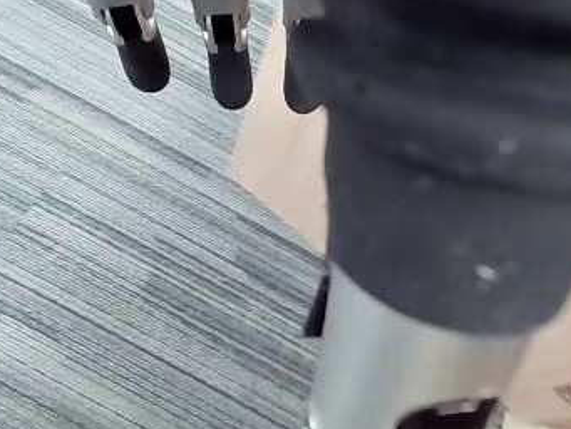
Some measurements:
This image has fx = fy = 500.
Looking at this photo, is the spot at x=401, y=342 farther from the camera than the spot at x=283, y=149?
no
What's the distance from my viewpoint to the spot at x=67, y=381, in centimetres? Digits only.
51.4
I want the one farther from the camera, the spot at x=226, y=295 or the spot at x=81, y=406.
spot at x=226, y=295
